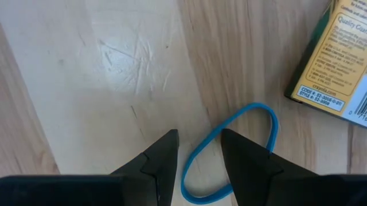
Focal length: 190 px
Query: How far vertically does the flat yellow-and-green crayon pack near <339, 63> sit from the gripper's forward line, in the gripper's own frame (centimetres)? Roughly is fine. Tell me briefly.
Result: Around 4 centimetres up, I think.
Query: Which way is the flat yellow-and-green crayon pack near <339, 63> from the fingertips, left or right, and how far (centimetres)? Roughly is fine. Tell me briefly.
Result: About 6 centimetres to the right.
